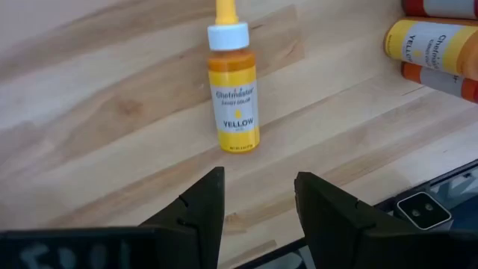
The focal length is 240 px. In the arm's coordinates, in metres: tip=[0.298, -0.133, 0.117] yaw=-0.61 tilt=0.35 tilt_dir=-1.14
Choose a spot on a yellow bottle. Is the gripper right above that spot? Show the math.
Yellow bottle: pixel (233, 105)
Spot straight below the gripper: (223, 112)
Error right in the image ~ 0.007 m
Error up in the image ~ 0.006 m
Image right, in the arm's axes = (cos(yaw), sin(yaw)) = (cos(-0.61), sin(-0.61)) = (0.820, -0.573)
Image up, in the arm's axes = (-sin(yaw), cos(yaw)) = (0.573, 0.820)
Move = error right * image right + error up * image up = 0.007 * (0.820, -0.573) + 0.006 * (0.573, 0.820) = (0.009, 0.001) m
Goal = tip + move = (0.298, -0.133) + (0.009, 0.001) = (0.307, -0.132) m
Length of the move = sqrt(0.009**2 + 0.001**2) = 0.009 m
Lined up (within 0.02 m)? 0.009 < 0.02, so yes
